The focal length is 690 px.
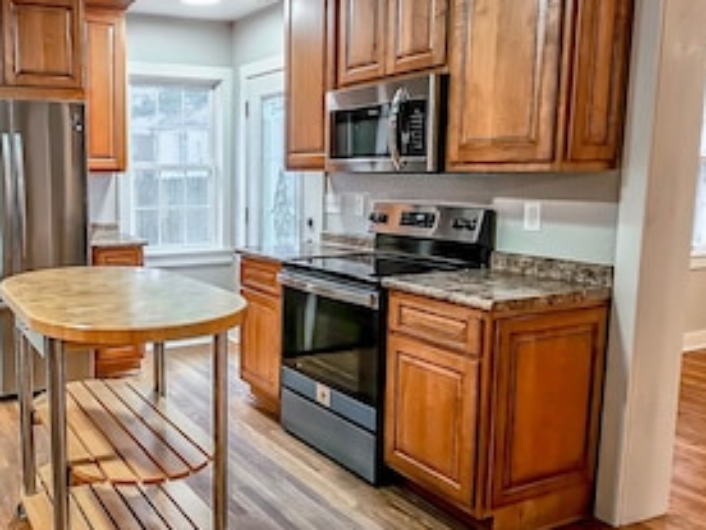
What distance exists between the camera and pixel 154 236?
4.99 metres

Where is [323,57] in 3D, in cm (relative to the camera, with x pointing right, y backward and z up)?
(-17, -360, 106)

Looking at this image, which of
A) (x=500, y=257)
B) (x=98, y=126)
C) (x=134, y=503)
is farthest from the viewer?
(x=98, y=126)

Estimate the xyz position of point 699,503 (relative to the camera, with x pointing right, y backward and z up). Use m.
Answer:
(1.31, -3.13, -0.94)

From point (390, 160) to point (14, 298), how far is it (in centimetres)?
176

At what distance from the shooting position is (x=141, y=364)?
443 centimetres

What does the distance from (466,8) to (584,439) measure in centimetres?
168

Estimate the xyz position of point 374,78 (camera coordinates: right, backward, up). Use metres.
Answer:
(0.07, -3.29, 0.86)

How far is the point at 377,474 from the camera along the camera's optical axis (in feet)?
9.81

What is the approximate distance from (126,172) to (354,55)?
2.02 metres

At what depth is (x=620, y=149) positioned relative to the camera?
2697mm

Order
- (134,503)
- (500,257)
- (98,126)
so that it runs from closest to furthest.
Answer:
(134,503)
(500,257)
(98,126)

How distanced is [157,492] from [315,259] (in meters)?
1.32

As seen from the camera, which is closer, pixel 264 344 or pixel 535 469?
pixel 535 469

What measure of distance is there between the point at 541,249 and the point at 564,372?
21.3 inches

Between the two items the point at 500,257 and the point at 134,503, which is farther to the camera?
the point at 500,257

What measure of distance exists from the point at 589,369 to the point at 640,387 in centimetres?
18

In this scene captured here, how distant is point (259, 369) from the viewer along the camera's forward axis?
3.74 m

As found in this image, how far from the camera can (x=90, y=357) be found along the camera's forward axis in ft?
13.1

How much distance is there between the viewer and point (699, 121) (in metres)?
2.75

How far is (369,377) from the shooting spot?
2.96 meters

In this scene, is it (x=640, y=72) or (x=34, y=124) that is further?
(x=34, y=124)

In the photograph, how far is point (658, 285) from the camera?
9.07ft
